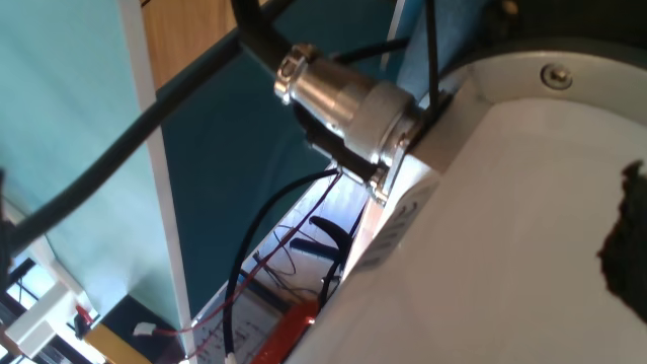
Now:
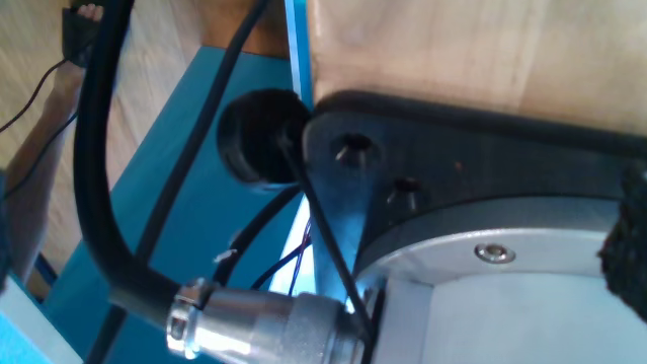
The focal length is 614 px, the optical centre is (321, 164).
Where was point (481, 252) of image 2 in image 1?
[545, 75]
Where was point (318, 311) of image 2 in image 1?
[394, 95]
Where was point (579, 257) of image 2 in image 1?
[621, 97]
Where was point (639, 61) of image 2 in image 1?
out of view
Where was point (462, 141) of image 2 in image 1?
out of view
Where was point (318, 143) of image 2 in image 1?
out of view
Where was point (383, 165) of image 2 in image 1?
out of view
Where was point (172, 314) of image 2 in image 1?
[286, 58]
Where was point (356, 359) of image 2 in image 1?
[417, 125]
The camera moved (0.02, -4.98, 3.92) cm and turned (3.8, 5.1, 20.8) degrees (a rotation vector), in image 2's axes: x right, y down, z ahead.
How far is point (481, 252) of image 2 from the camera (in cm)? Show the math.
In image 1: (545, 75)
Lens distortion: small
With the camera's turn undone = (545, 75) rotated by (-3.8, -5.1, -20.8) degrees = (447, 56)
Parallax in y = 56 − 252 = -196 px
Pixels from centre = 56 − 164 = -108 px
Depth = (focal length × move down − pixels from centre × move ahead) / parallax = (614 × (-4.98) − (-108) × 3.92) / (-196) = (-3057.72 − (-423.36)) / (-196) = -2634.36 / (-196) = 13.4 cm
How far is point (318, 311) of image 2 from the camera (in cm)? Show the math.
In image 1: (394, 95)
Lens distortion: small
With the camera's turn undone = (394, 95) rotated by (-3.8, -5.1, -20.8) degrees = (318, 124)
Parallax in y = 124 − 311 = -187 px
Pixels from centre = 124 − 164 = -40 px
Depth = (focal length × move down − pixels from centre × move ahead) / parallax = (614 × (-4.98) − (-40) × 3.92) / (-187) = (-3057.72 − (-156.8)) / (-187) = -2900.92 / (-187) = 15.5 cm
